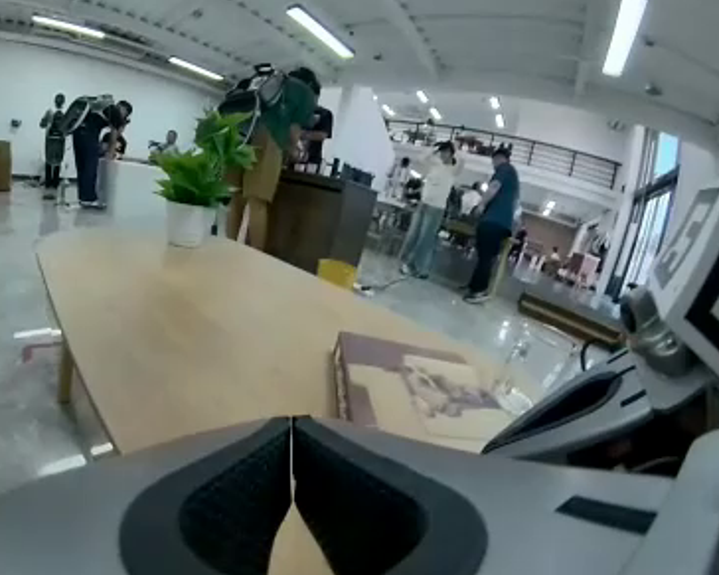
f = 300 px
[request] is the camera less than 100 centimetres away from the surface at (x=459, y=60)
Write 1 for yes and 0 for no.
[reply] 0
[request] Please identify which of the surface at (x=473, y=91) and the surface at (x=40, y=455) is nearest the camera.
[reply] the surface at (x=40, y=455)
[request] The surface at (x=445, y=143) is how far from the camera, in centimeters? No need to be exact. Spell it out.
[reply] three hundred twelve centimetres
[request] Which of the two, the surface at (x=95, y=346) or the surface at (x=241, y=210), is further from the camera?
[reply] the surface at (x=241, y=210)
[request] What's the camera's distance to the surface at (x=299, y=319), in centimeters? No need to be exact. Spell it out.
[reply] forty-one centimetres
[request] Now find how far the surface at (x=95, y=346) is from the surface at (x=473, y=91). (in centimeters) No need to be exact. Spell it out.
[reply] four hundred eighty-four centimetres
